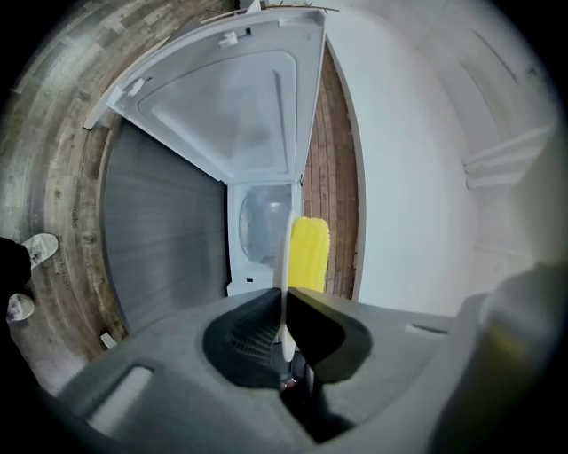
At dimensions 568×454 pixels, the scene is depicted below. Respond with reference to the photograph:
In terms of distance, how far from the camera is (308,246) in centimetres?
14.0

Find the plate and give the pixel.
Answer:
[282, 285]

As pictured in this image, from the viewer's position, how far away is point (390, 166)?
695 millimetres

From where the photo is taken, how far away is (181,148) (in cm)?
18.5

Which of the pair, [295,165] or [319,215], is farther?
[319,215]

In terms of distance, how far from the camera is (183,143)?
172 mm

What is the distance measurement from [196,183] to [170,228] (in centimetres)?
12.7

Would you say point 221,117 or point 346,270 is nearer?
point 221,117

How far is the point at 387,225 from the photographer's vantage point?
2.381 feet

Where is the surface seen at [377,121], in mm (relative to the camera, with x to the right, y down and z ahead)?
(645, -721, 674)

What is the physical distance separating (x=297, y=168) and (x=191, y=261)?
329 millimetres

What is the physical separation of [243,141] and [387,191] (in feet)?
2.90

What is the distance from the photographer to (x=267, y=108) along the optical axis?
13.0cm

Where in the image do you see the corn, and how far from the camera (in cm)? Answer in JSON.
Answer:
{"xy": [309, 253], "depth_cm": 13.9}

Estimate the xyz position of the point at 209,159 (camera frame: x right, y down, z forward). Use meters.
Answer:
(-0.156, -0.140, 0.242)

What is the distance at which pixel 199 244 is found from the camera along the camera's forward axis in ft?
0.97

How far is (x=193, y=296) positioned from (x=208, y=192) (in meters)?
0.27

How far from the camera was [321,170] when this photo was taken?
2.800ft

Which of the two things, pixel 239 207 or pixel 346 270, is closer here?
pixel 239 207
